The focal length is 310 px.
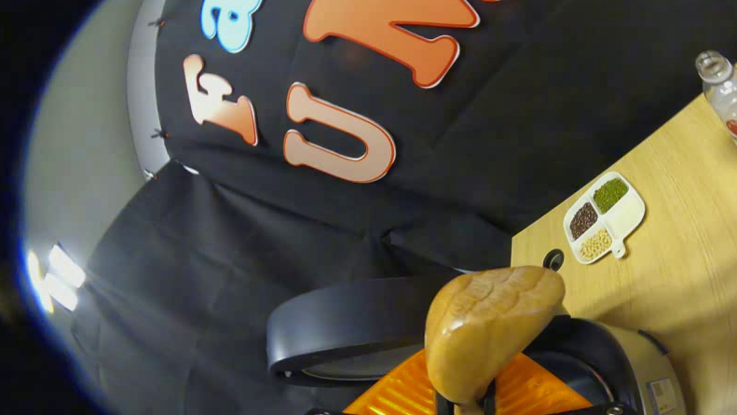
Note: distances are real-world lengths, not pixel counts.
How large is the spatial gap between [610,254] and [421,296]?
43.4 cm

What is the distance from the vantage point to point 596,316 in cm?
34.2

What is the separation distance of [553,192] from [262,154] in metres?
0.748

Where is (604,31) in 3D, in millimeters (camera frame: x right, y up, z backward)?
(336, 326, -280)

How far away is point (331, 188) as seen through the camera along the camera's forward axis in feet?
2.644

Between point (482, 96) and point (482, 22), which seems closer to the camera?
point (482, 22)

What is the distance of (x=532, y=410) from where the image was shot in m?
0.066

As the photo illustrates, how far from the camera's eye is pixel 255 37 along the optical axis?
1.689 ft

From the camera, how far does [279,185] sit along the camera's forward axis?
0.838 meters

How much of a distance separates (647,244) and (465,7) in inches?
20.32

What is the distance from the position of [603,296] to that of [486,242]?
1.445 ft

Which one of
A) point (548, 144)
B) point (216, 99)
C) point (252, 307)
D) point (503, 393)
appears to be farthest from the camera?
point (252, 307)

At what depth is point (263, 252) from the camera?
3.425 feet

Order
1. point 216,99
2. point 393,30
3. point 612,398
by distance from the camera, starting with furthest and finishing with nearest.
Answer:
point 216,99 → point 393,30 → point 612,398

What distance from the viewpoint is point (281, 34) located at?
19.38 inches

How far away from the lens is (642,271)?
0.288 metres

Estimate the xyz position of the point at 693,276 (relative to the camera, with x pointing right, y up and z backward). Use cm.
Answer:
(38.4, -10.5, -19.2)

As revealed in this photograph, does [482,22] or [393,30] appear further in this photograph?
[393,30]

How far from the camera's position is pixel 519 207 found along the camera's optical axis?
0.645 m

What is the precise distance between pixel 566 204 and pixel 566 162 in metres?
0.124

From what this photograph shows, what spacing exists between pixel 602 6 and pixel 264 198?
3.123 feet

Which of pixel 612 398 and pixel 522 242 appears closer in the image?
pixel 612 398

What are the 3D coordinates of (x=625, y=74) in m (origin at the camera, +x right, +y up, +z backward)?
(0.404, 0.265, -0.313)
